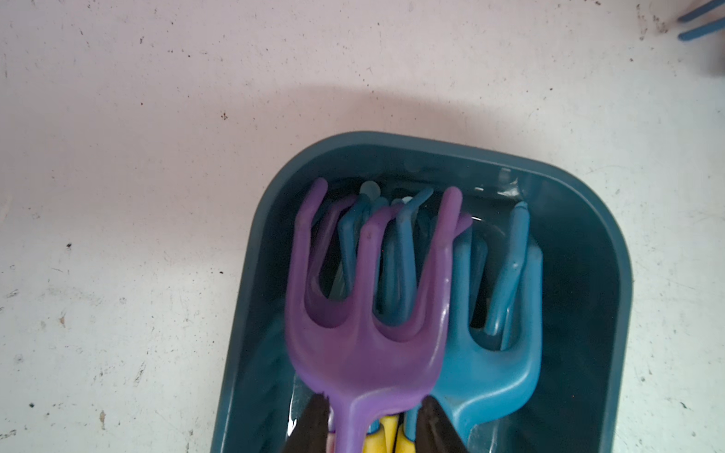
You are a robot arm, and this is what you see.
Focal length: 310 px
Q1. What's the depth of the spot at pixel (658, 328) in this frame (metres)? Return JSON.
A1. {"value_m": 0.187}

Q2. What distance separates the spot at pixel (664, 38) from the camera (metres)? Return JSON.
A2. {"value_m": 0.197}

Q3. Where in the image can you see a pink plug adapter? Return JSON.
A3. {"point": null}

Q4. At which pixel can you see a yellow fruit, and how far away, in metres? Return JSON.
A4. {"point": null, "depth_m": null}

